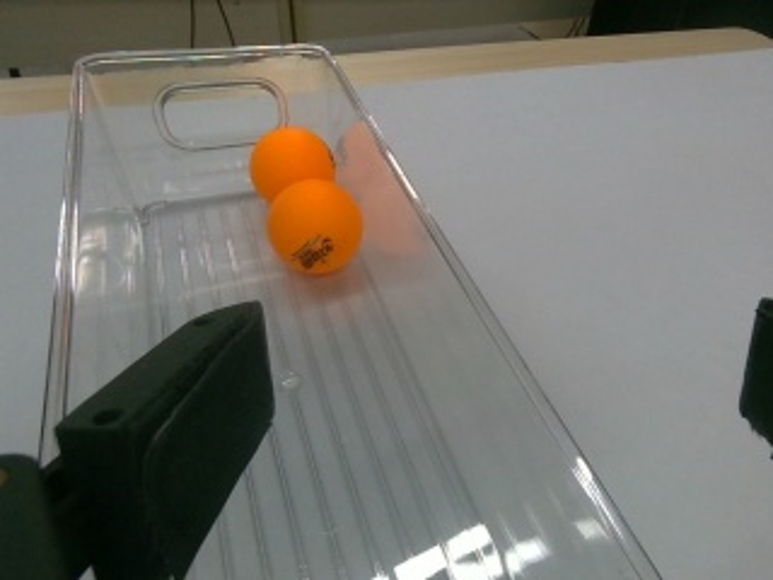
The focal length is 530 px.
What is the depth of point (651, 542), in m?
0.17
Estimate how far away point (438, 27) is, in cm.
150.6
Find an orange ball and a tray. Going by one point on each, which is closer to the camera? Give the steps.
Orange ball: at (312, 223), depth ≈ 21.3 cm
Tray: at (421, 477), depth ≈ 18.2 cm
Comparison: 18.2 < 21.3
Answer: tray
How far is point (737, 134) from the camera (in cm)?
39.0
